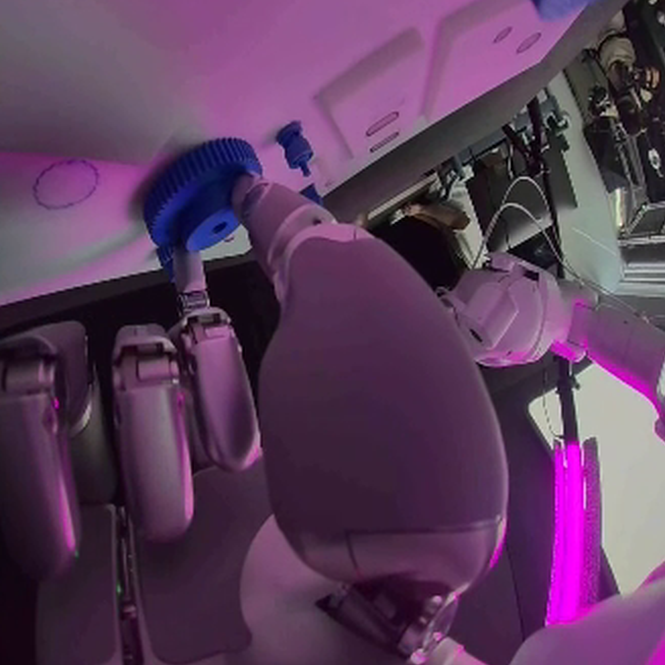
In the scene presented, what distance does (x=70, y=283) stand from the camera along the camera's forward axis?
0.108 m

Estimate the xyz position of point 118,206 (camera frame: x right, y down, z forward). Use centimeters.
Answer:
(-8.8, -4.2, 8.6)

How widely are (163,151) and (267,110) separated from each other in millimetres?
45

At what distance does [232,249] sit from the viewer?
0.901 ft

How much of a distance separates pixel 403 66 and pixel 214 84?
0.086 meters

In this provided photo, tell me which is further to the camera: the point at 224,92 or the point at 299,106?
the point at 299,106

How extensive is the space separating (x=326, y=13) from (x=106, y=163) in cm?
8.1

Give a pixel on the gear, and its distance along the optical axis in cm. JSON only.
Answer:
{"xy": [204, 196], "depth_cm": 10.3}

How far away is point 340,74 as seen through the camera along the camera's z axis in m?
0.097

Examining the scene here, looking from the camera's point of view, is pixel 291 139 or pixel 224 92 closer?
pixel 224 92

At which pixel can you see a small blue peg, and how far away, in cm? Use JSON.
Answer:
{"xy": [289, 139], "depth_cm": 11.8}

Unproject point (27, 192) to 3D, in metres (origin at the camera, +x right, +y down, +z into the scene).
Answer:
(-0.090, -0.033, 0.043)

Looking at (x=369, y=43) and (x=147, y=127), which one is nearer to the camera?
(x=147, y=127)

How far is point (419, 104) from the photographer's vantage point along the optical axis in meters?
0.158

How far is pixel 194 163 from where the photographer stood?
9.1 cm

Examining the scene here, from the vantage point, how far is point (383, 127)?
15.8 centimetres

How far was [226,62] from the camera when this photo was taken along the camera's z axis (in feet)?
0.188

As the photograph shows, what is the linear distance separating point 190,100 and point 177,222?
0.056 m

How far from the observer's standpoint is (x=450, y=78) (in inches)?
5.20
